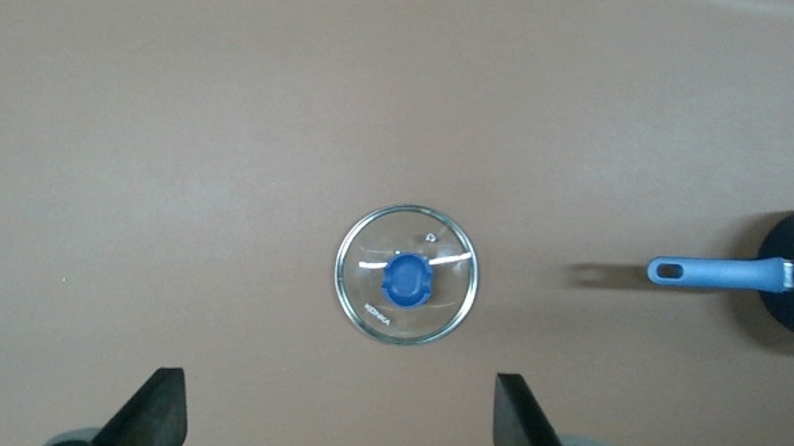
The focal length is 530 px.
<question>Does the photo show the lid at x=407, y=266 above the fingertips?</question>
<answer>Yes.</answer>
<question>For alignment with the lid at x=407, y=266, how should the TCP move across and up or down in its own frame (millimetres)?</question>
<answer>Right 46 millimeters, down 43 millimeters.</answer>
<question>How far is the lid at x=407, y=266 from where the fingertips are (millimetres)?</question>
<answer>Approximately 426 millimeters.</answer>
